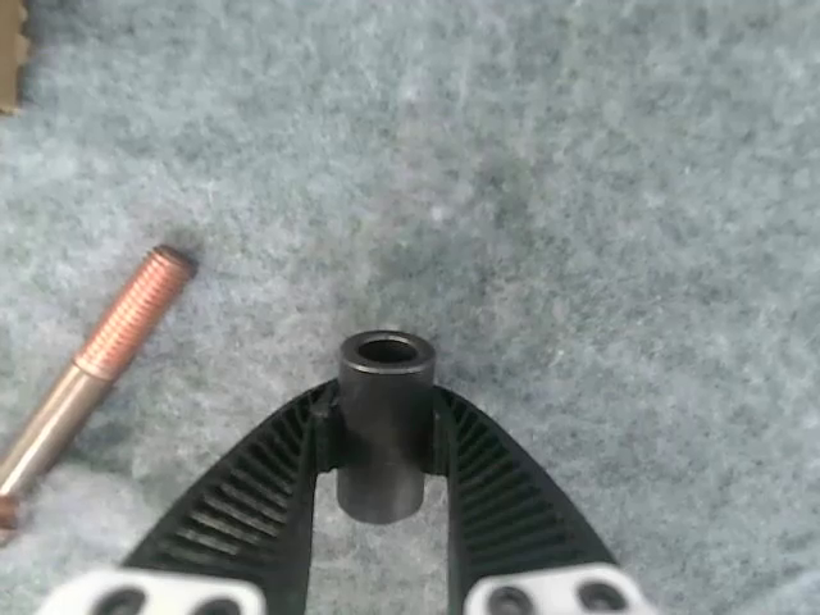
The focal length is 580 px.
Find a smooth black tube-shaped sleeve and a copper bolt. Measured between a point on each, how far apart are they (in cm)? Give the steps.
Smooth black tube-shaped sleeve: at (386, 365), depth ≈ 10.5 cm
Copper bolt: at (151, 288), depth ≈ 12.0 cm
Difference in the image plane ≈ 5.1 cm
Depth difference = 12.0 − 10.5 = 1.5 cm
Total distance = √(difference in the image plane² + depth difference²) = √(5.1² + 1.5²) = 5.3 cm
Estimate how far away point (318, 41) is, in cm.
11.6
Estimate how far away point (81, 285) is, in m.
0.12
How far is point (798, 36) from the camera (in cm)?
11.7
